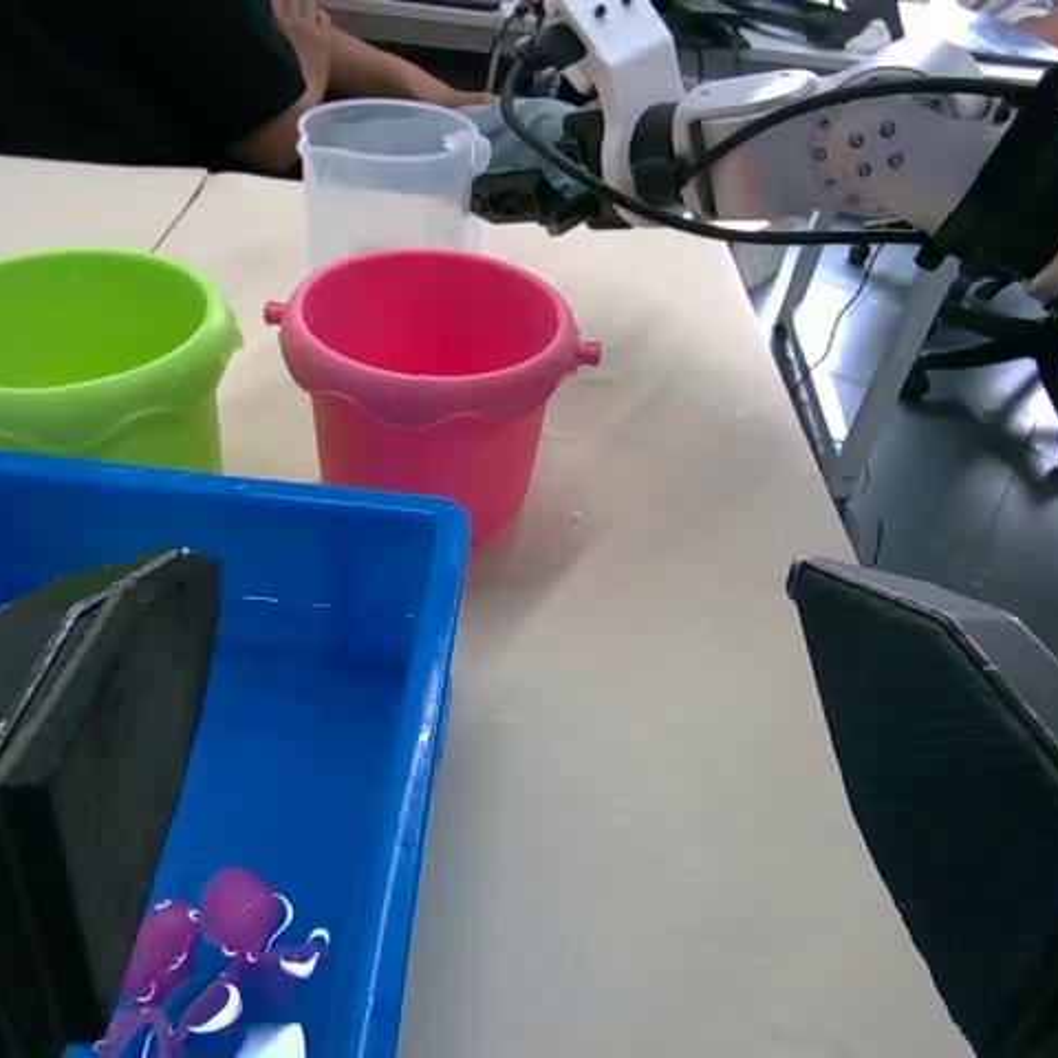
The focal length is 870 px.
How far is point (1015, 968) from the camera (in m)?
0.063
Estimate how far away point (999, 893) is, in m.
0.065
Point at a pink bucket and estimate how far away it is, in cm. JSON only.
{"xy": [428, 353], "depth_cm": 40.3}
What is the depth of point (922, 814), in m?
0.074
